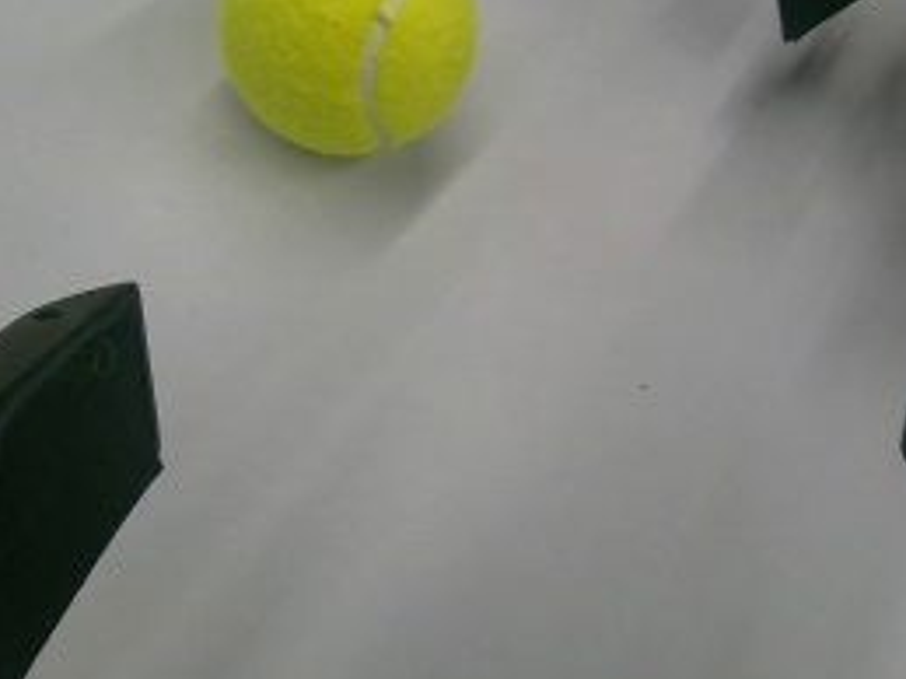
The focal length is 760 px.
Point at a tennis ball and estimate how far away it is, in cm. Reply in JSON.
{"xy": [348, 26], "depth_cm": 16.8}
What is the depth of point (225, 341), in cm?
18.9
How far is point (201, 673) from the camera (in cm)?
15.8
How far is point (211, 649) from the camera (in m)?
0.161
